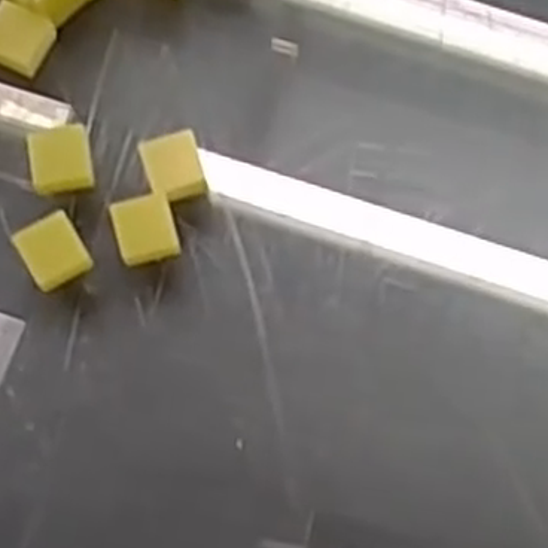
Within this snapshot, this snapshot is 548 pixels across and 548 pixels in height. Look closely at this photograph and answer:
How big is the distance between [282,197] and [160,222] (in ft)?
1.991

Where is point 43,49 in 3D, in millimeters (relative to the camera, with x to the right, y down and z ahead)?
(-42, -41, 203)

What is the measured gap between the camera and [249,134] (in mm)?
958

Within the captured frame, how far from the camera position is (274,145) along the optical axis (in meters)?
0.968

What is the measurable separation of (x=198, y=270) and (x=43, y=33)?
0.652m

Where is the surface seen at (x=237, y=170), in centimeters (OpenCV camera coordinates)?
(-2.7, -7.7, 81.2)

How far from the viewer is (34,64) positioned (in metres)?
0.202

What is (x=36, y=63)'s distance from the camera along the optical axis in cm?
20.2

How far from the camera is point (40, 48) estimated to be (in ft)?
0.663

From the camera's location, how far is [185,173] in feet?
0.638

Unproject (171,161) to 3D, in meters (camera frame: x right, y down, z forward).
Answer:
(-0.018, -0.020, 0.194)

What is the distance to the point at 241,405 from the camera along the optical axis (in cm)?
86.7

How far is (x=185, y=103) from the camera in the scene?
92.2cm

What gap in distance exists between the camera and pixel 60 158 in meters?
0.193
